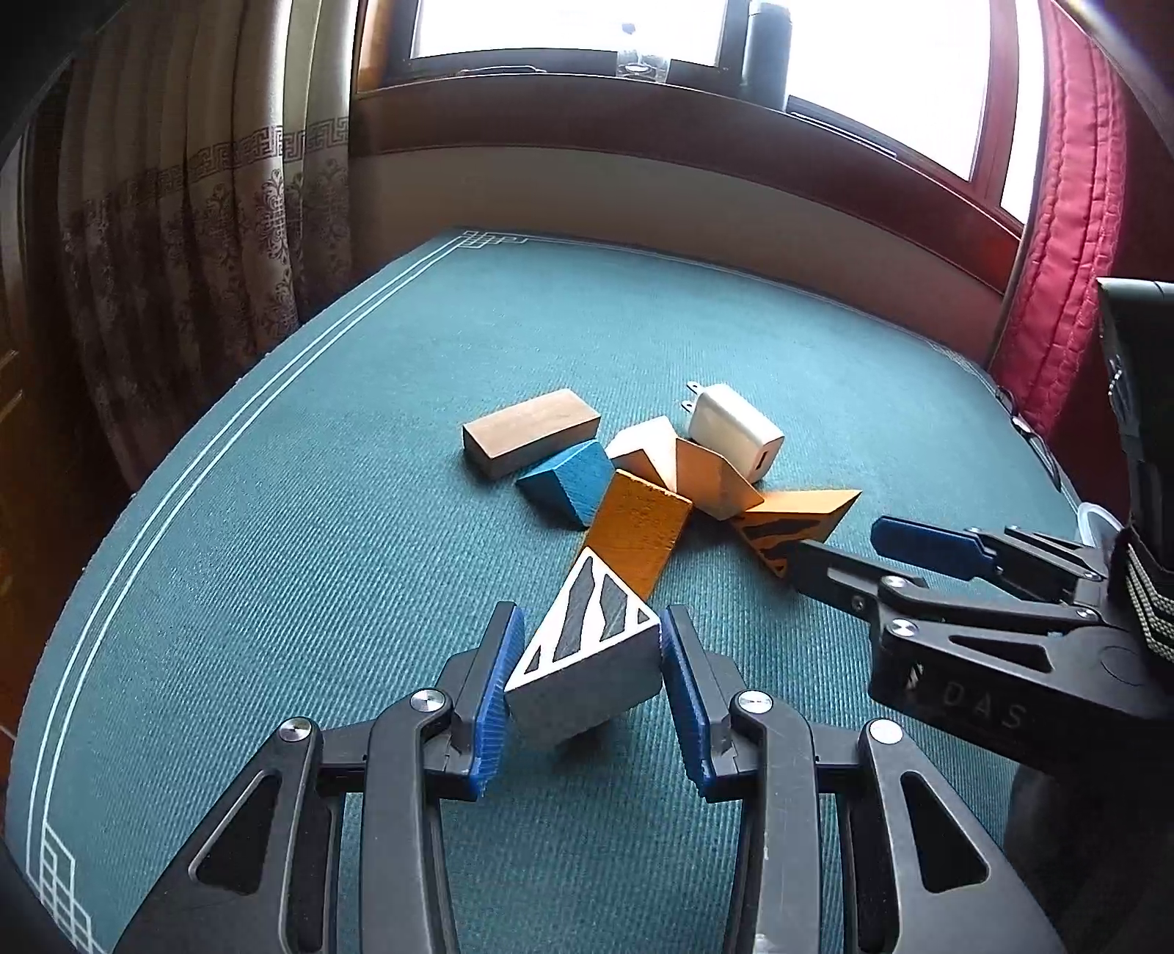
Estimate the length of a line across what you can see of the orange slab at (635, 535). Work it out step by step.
Real size ≈ 3.0 cm
Edges: (595, 516), (671, 553)
Size in the image = √((671 − 595)² + (553 − 516)²) = 85 px
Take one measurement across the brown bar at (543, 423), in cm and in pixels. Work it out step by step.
Real size ≈ 6.2 cm
Edges: (467, 458), (587, 404)
Size in the image = √((587 − 467)² + (458 − 404)²) = 132 px
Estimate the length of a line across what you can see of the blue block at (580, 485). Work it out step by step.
Real size ≈ 3.5 cm
Edges: (540, 508), (613, 467)
Size in the image = √((613 − 540)² + (508 − 467)²) = 84 px
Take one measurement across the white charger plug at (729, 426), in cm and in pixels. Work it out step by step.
Real size ≈ 4.8 cm
Edges: (695, 401), (774, 460)
Size in the image = √((774 − 695)² + (460 − 401)²) = 99 px
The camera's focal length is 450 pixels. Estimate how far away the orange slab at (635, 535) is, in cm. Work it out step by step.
Depth = focal length × real size / size in the image = 450 × 3.0 / 85 = 15.9 cm
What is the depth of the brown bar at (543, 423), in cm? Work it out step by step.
Depth = focal length × real size / size in the image = 450 × 6.2 / 132 = 21.1 cm
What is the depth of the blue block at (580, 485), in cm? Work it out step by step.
Depth = focal length × real size / size in the image = 450 × 3.5 / 84 = 18.8 cm
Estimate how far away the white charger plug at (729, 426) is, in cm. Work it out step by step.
Depth = focal length × real size / size in the image = 450 × 4.8 / 99 = 21.8 cm
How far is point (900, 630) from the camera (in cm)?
7.9
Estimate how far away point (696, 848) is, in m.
0.100
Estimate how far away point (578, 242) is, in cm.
48.4
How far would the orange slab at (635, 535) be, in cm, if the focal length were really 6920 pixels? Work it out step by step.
Depth = focal length × real size / size in the image = 6920 × 3.0 / 85 = 244.2 cm
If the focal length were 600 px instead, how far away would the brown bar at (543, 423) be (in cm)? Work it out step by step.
Depth = focal length × real size / size in the image = 600 × 6.2 / 132 = 28.2 cm
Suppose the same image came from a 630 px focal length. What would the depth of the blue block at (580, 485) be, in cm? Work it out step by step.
Depth = focal length × real size / size in the image = 630 × 3.5 / 84 = 26.2 cm
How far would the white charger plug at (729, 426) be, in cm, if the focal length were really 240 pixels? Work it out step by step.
Depth = focal length × real size / size in the image = 240 × 4.8 / 99 = 11.6 cm
